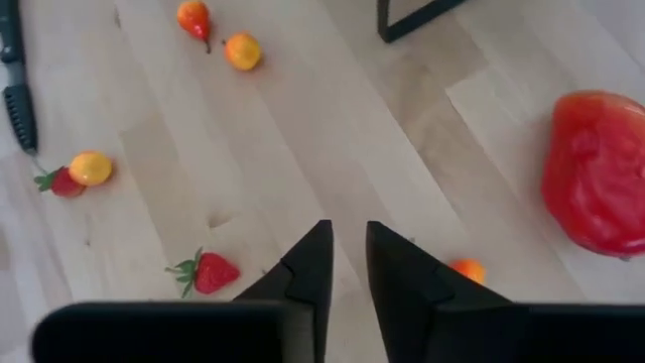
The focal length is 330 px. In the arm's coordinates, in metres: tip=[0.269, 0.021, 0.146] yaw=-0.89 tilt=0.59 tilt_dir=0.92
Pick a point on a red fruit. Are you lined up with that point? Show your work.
Red fruit: at (595, 167)
Going straight down, the gripper lands at: (365, 244)
Gap right in the picture: about 0.149 m
Gap up in the picture: about 0.046 m
Picture right, in the arm's axes = (cos(yaw), sin(yaw)) = (cos(-0.89), sin(-0.89)) = (0.629, -0.777)
Picture up, in the arm's axes = (-sin(yaw), cos(yaw)) = (0.777, 0.629)
Move = gap right * picture right + gap up * picture up = 0.149 * (0.629, -0.777) + 0.046 * (0.777, 0.629) = (0.129, -0.087) m
Goal = tip + move = (0.269, 0.021) + (0.129, -0.087) = (0.398, -0.066) m
Length of the move = sqrt(0.129^2 + (-0.087)^2) = 0.156 m
Lined up (within 0.02 m)? 0.156 >= 0.02, so no
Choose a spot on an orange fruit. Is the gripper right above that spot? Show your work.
Orange fruit: at (243, 49)
Going straight down, the gripper lands at: (365, 244)
Gap right in the picture: about -0.101 m
Gap up in the picture: about 0.168 m
Picture right, in the arm's axes = (cos(yaw), sin(yaw)) = (cos(-0.89), sin(-0.89)) = (0.629, -0.777)
Picture up, in the arm's axes = (-sin(yaw), cos(yaw)) = (0.777, 0.629)
Move = gap right * picture right + gap up * picture up = -0.101 * (0.629, -0.777) + 0.168 * (0.777, 0.629) = (0.067, 0.184) m
Goal = tip + move = (0.269, 0.021) + (0.067, 0.184) = (0.336, 0.205) m
Length of the move = sqrt(0.067^2 + 0.184^2) = 0.196 m
Lined up (within 0.02 m)? 0.196 >= 0.02, so no
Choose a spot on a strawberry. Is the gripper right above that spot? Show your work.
Strawberry: at (207, 272)
Going straight down, the gripper lands at: (365, 244)
Gap right in the picture: about -0.121 m
Gap up in the picture: about -0.022 m
Picture right, in the arm's axes = (cos(yaw), sin(yaw)) = (cos(-0.89), sin(-0.89)) = (0.629, -0.777)
Picture up, in the arm's axes = (-sin(yaw), cos(yaw)) = (0.777, 0.629)
Move = gap right * picture right + gap up * picture up = -0.121 * (0.629, -0.777) + (-0.022) * (0.777, 0.629) = (-0.093, 0.080) m
Goal = tip + move = (0.269, 0.021) + (-0.093, 0.080) = (0.176, 0.101) m
Length of the move = sqrt((-0.093)^2 + 0.080^2) = 0.123 m
Lined up (within 0.02 m)? 0.123 >= 0.02, so no
